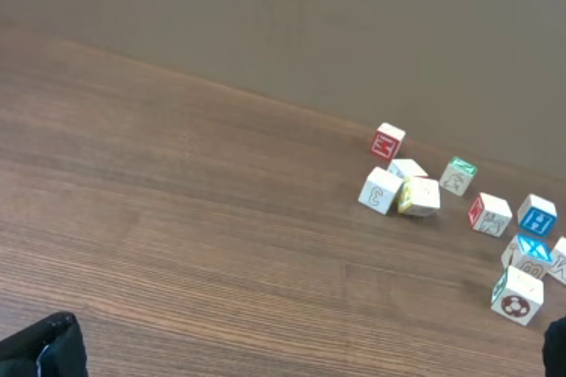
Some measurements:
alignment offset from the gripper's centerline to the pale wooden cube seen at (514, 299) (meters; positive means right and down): 0.153, 0.197
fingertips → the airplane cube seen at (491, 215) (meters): 0.431
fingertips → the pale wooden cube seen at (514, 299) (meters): 0.342
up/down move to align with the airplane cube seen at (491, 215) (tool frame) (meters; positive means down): 0.190
